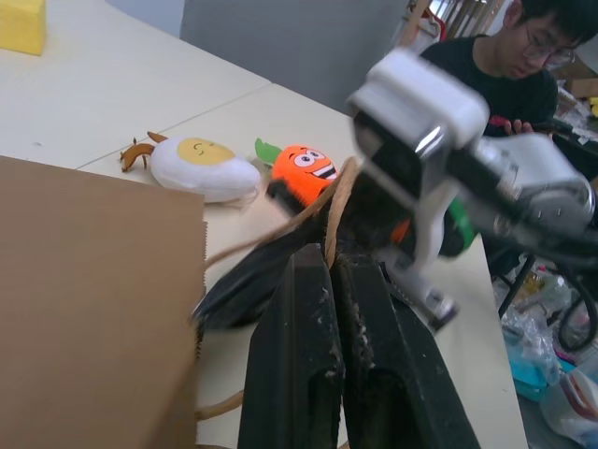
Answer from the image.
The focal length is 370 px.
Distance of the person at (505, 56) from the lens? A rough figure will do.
~35 inches

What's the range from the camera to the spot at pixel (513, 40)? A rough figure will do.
~34 inches

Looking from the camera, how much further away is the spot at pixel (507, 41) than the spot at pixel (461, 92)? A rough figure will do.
~30 inches

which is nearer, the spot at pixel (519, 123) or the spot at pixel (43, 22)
the spot at pixel (43, 22)

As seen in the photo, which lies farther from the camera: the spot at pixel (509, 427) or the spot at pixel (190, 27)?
the spot at pixel (190, 27)

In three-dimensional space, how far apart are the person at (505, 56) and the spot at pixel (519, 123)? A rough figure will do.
~7 inches

